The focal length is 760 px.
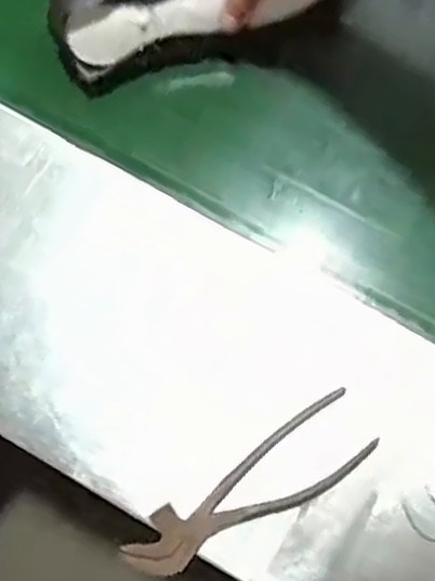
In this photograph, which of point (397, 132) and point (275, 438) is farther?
point (397, 132)

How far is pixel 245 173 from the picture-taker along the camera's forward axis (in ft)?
2.123

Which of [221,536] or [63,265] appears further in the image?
[63,265]

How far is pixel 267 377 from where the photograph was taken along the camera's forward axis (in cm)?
58.4

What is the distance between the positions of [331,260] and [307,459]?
160 mm

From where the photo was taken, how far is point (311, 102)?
648 millimetres

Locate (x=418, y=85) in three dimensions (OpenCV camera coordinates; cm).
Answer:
(17.7, -18.1, 66.0)

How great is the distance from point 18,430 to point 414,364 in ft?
0.986

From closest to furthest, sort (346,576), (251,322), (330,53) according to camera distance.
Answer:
(346,576), (251,322), (330,53)

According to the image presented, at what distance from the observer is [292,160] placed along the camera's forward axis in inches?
25.05

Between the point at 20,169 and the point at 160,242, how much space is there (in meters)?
0.130

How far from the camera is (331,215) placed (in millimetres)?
625

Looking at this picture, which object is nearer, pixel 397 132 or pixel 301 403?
pixel 301 403

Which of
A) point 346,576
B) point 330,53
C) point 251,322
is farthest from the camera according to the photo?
point 330,53

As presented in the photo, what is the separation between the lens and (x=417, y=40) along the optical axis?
66.1 cm

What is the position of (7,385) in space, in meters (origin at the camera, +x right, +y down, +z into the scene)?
(-0.158, 0.071, 0.592)

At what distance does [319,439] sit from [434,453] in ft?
0.277

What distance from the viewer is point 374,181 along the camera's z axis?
63.1 centimetres

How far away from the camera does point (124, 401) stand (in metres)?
0.592

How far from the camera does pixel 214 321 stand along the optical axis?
601mm

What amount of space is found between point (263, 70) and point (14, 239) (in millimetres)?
255

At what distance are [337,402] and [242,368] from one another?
78 mm

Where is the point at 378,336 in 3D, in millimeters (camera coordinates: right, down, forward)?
(122, 35, 570)
